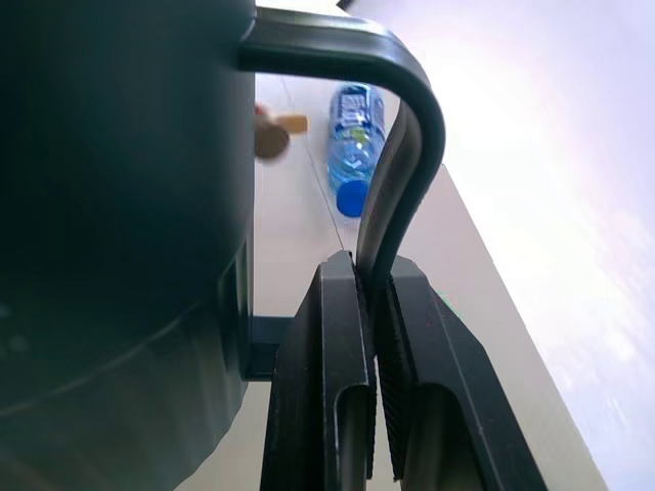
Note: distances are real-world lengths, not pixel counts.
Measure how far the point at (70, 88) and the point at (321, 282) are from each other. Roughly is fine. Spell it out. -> Two inches
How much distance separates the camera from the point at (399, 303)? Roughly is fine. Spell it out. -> Three inches
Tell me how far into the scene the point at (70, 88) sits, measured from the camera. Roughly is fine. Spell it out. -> Two inches
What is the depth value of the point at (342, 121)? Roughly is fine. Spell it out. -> Eighteen inches
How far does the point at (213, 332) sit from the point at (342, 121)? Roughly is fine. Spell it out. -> Seventeen inches
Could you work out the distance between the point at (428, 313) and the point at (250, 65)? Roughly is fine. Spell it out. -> Two inches
